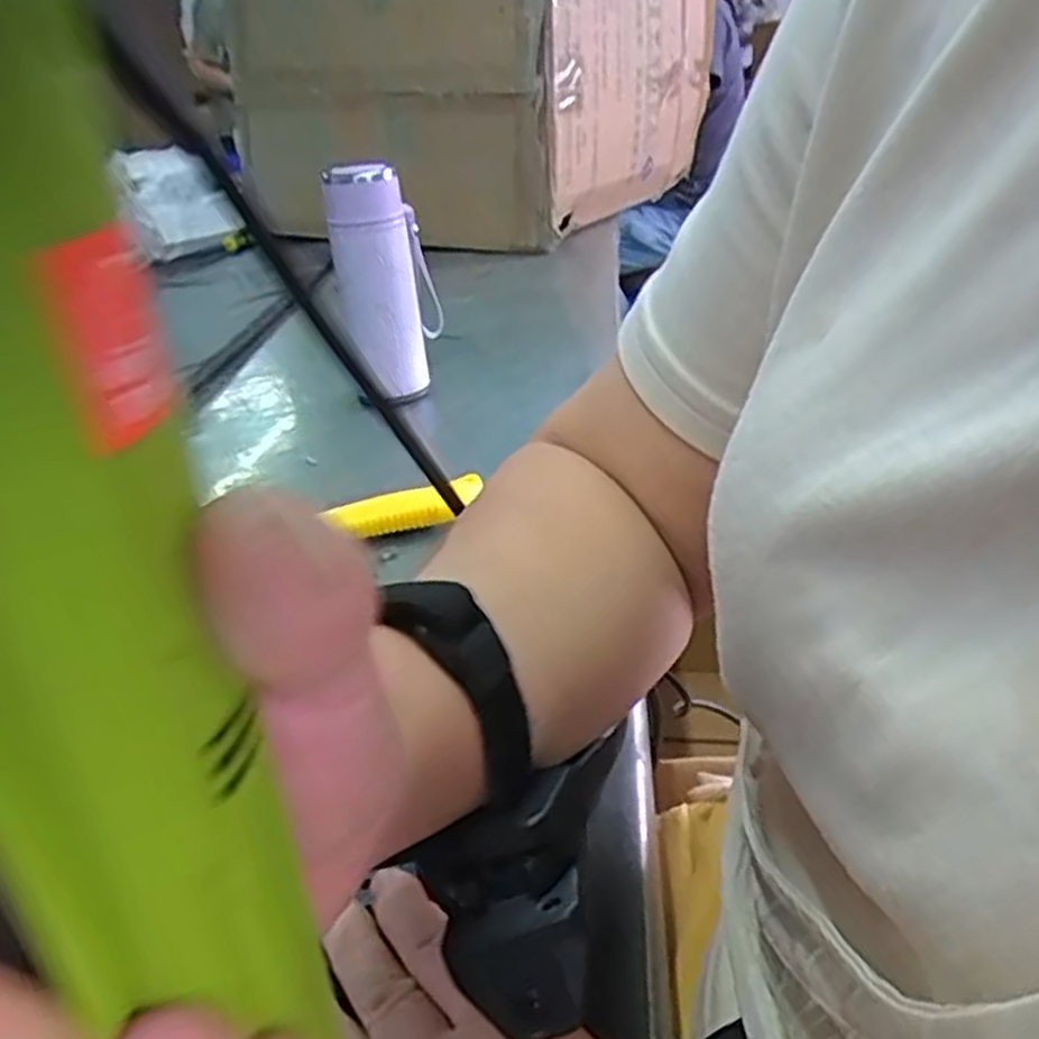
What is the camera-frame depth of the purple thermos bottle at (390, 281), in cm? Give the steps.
Edges: (348, 164), (418, 397)
Actual span across the view ≈ 22.3 cm
Span in pixels = sqrt((418 - 348)^2 + (397 - 164)^2) = 243 px
Focal length ≈ 880 px
Depth = focal length * actual span / span in pixels = 880 * 22.3 / 243 = 80.8 cm
